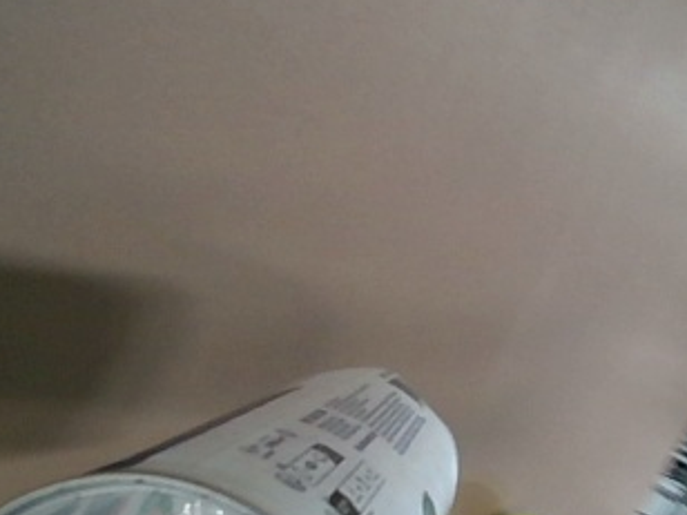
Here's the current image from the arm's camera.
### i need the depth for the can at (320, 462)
16.5 cm

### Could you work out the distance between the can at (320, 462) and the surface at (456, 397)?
44.2 cm

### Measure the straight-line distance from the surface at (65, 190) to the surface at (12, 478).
12.0 cm

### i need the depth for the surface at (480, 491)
72.3 cm

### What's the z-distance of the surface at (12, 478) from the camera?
33.9 cm

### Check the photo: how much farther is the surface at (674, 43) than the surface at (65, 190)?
27.4 cm

